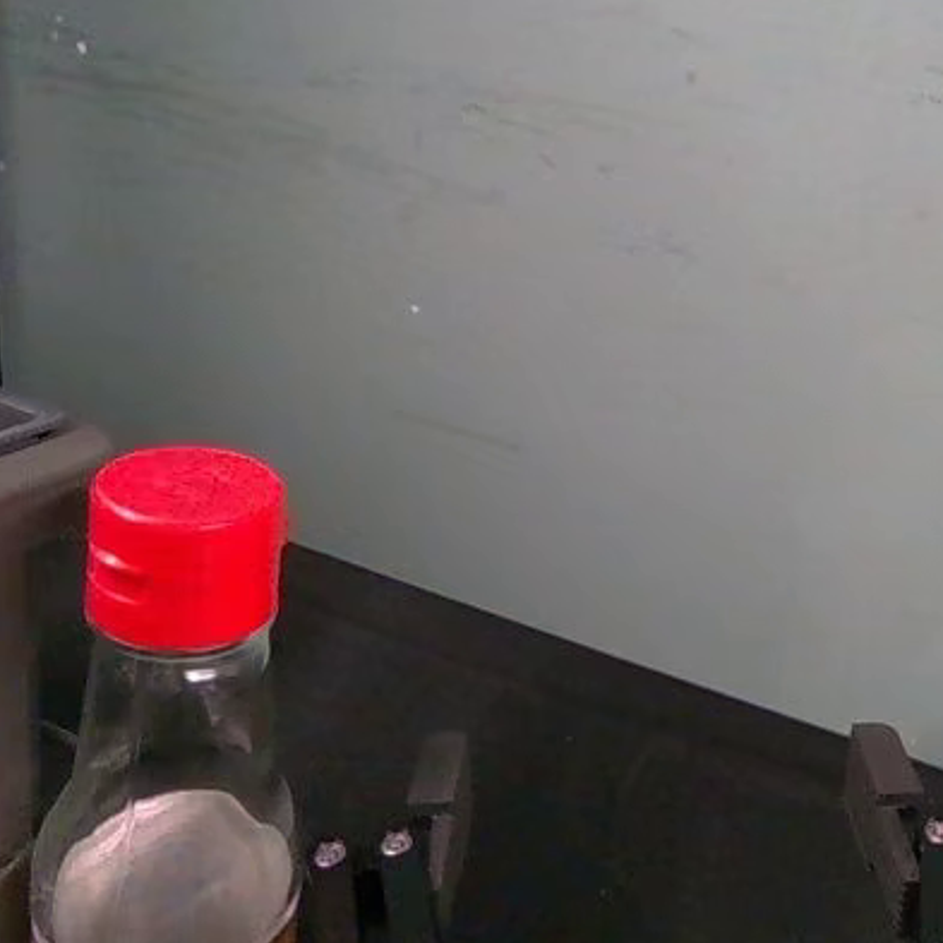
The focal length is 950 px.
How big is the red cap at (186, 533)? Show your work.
Physical span: about 3.3 cm
Opposite edges: (180, 650), (191, 446)
Span in pixels = sqrt((191 - 180)^2 + (650 - 446)^2) = 204 px
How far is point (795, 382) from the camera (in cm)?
67.7
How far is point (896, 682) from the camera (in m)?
0.720
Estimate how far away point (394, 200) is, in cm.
72.4
